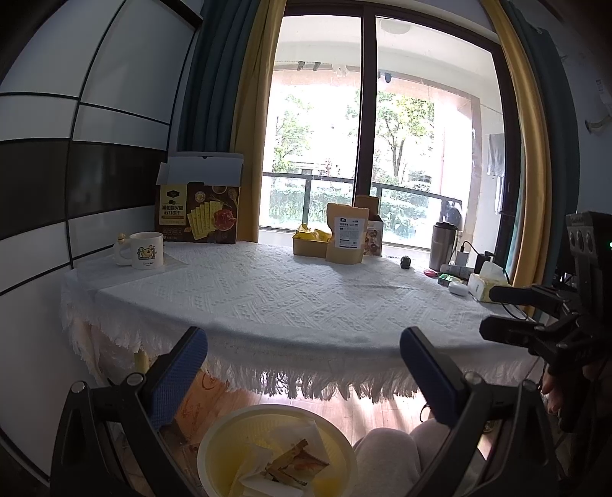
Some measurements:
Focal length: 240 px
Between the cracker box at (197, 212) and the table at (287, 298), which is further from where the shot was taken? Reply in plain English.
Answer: The cracker box is the more distant one.
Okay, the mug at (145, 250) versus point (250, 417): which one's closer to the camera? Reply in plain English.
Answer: It looks like point (250, 417) is nearer.
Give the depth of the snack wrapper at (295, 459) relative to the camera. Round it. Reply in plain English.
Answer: The depth is 25 centimetres.
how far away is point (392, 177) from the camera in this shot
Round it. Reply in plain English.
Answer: About 232 centimetres from the camera.
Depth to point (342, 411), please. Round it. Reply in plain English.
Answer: The camera is 95 centimetres from point (342, 411).
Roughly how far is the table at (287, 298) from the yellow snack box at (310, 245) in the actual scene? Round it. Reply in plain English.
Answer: About 34 centimetres.
